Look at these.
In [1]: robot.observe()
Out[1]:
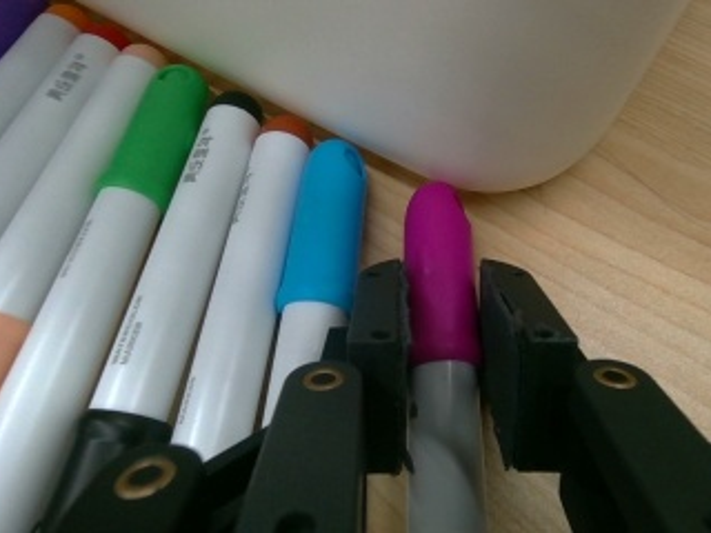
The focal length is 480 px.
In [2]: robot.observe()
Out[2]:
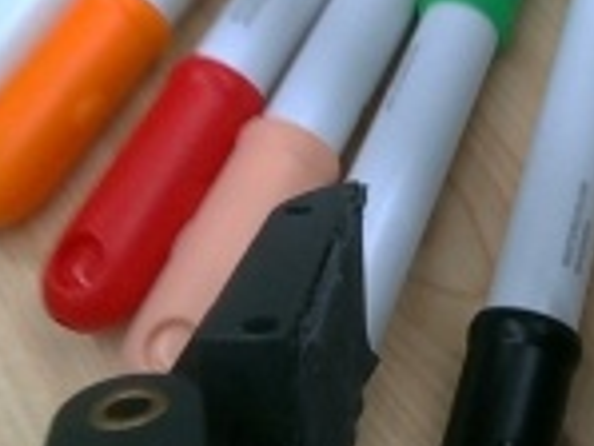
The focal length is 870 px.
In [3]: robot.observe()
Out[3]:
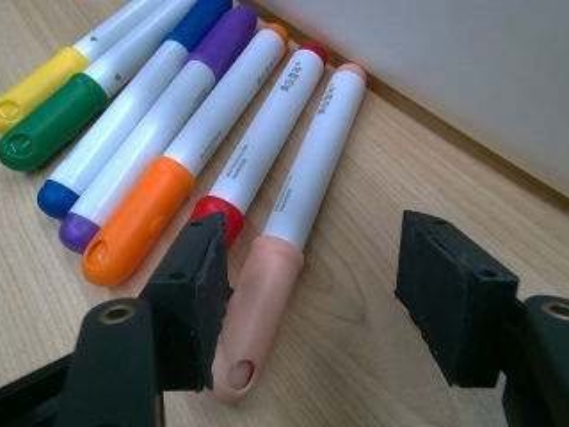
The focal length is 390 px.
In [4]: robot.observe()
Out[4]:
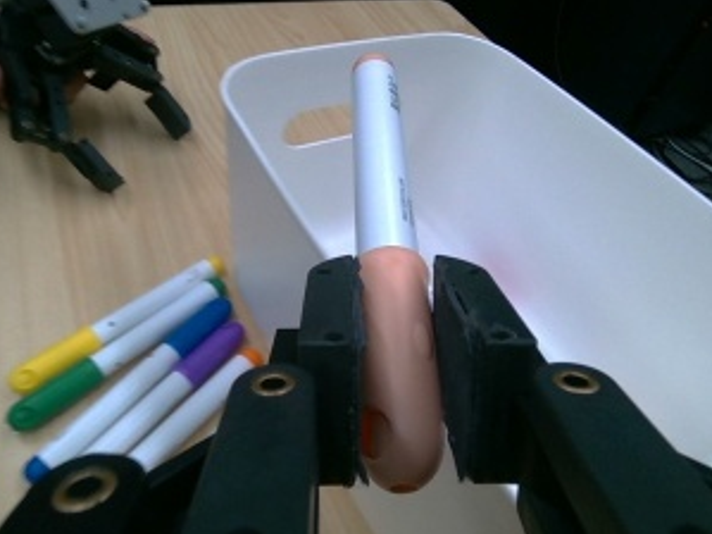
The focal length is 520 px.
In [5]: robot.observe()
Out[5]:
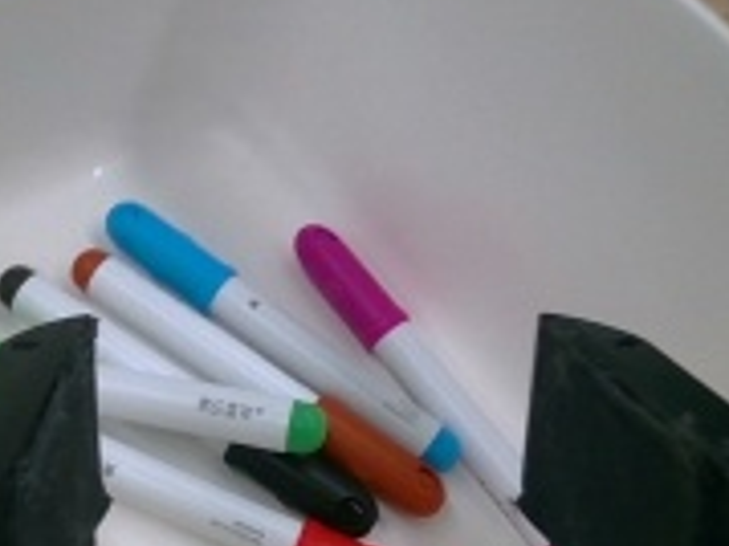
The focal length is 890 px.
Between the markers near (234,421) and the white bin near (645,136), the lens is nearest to the white bin.
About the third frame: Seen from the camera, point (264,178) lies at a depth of 148 mm.
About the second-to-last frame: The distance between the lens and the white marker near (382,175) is 142 mm.
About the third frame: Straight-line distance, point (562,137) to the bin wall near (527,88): 19 mm.
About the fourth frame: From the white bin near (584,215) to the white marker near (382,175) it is 194 mm.
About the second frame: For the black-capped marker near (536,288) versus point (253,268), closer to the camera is point (253,268).
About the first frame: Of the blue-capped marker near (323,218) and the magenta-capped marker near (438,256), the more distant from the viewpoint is the blue-capped marker.
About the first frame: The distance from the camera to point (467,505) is 68 mm.
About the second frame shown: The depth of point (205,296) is 131 mm.
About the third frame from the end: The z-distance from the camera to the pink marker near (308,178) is 132 mm.
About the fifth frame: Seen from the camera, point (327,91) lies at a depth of 289 mm.
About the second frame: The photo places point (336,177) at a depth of 145 mm.
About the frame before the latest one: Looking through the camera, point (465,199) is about 366 mm away.
